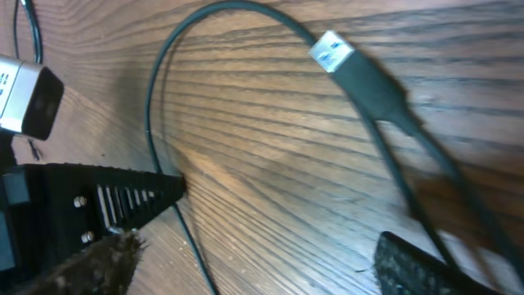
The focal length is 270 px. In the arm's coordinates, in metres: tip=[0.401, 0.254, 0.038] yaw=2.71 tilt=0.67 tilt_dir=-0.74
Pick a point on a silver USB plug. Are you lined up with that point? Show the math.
Silver USB plug: pixel (330, 52)
Spot straight below the gripper: (316, 200)
Offset right in the image ≈ 0.007 m
Offset up in the image ≈ 0.068 m
Image right, in the arm's axes = (cos(yaw), sin(yaw)) = (cos(2.71), sin(2.71)) = (-0.908, 0.418)
Image up, in the arm's axes = (-sin(yaw), cos(yaw)) = (-0.418, -0.908)
Move = offset right × image right + offset up × image up = 0.007 × (-0.908, 0.418) + 0.068 × (-0.418, -0.908) = (-0.035, -0.059) m
New position = tip + move = (0.401, 0.254) + (-0.035, -0.059) = (0.366, 0.195) m
Length of the move = √((-0.035)² + (-0.059)²) = 0.069 m
Lined up (within 0.02 m)? 0.069 ≥ 0.02, so no
